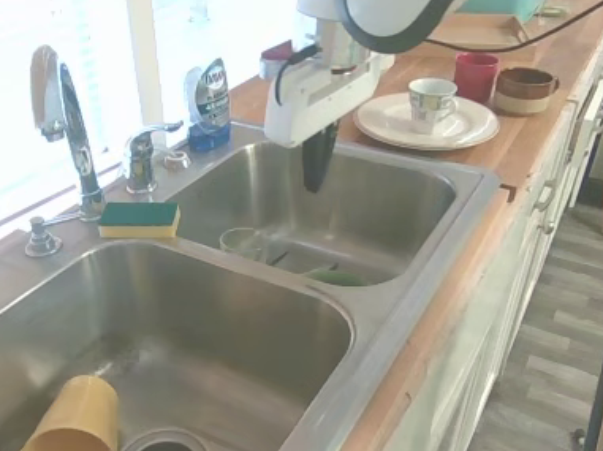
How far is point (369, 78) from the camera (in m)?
0.757
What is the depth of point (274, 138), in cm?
66.6
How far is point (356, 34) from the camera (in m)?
0.549
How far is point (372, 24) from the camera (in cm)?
52.5
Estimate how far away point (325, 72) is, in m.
0.662
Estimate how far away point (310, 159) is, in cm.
75.6
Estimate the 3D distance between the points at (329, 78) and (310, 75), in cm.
4.0
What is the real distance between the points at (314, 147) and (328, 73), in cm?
10.1
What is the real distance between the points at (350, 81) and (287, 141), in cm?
12.9
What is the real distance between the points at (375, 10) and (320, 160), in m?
0.253
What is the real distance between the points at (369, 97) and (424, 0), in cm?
27.5
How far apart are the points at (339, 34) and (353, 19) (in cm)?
10.6
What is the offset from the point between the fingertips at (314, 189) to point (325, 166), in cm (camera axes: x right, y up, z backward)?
1.1, 2.5, 2.6
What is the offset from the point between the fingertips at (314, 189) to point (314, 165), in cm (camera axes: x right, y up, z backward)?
-0.3, 2.6, 3.5
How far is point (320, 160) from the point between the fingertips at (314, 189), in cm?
5.3
